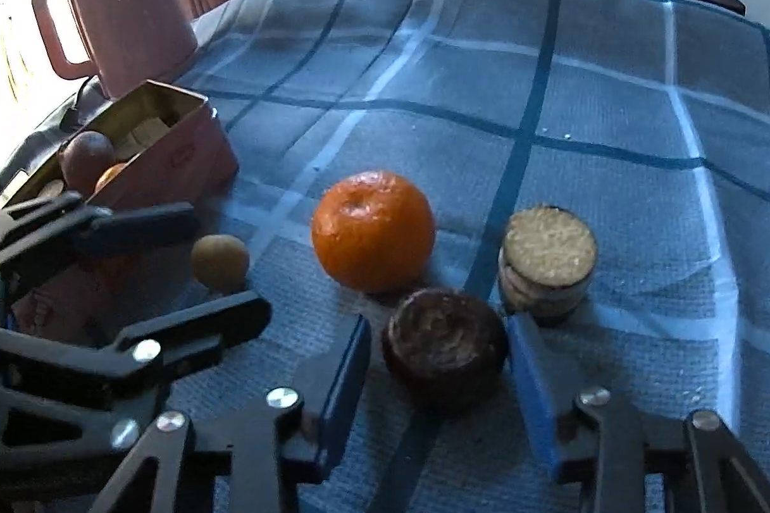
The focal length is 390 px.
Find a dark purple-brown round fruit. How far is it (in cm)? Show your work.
Position in the image: (445, 338)
Edge pixels: (400, 382), (494, 311)
Span in the image = sqrt((494 - 400)**2 + (382 - 311)**2) = 118 px
Real span ~ 3.5 cm
Distance from the camera = focal length * real span / span in the image = 390 * 3.5 / 118 = 11.6 cm
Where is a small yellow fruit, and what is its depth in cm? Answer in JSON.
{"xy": [219, 259], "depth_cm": 14.1}
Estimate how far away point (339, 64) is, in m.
0.292
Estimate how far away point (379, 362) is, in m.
0.128
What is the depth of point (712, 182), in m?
0.163
